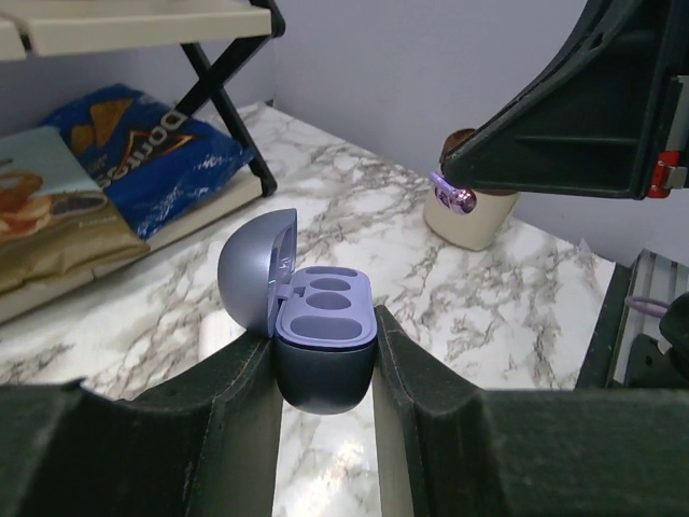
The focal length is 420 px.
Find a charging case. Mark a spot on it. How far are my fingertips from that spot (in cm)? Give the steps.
Where the fingertips would meet: at (329, 317), depth ~ 14.9 cm
Charging case: at (314, 311), depth ~ 11.5 cm
Forward = object depth - fingertip depth = 11.5 - 14.9 = -3.4 cm
Right of the fingertips ~ -0.2 cm
Down from the fingertips ~ -0.6 cm
Total distance = sqrt(forward**2 + right**2 + down**2) = sqrt((-3.4)**2 + (-0.2)**2 + (-0.6)**2) = 3.5 cm
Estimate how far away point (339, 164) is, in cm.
70.4
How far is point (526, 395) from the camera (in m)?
0.034
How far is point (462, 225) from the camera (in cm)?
54.3
